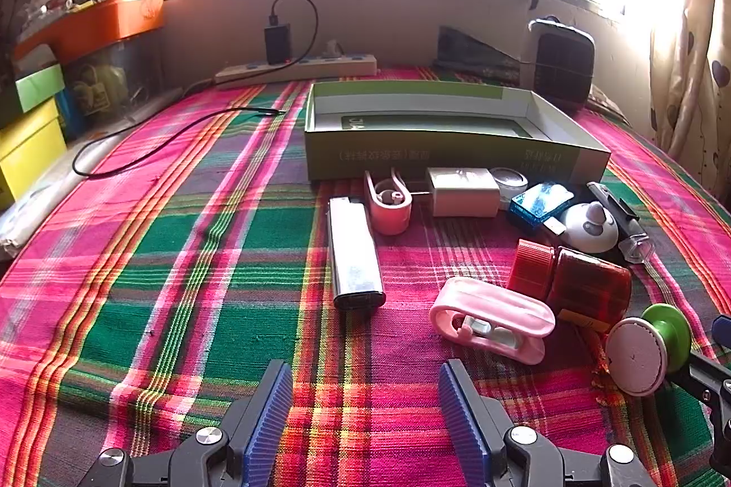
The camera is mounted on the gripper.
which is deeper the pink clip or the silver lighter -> the silver lighter
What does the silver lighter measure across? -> 2.1cm
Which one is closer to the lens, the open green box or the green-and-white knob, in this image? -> the green-and-white knob
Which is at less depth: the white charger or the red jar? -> the red jar
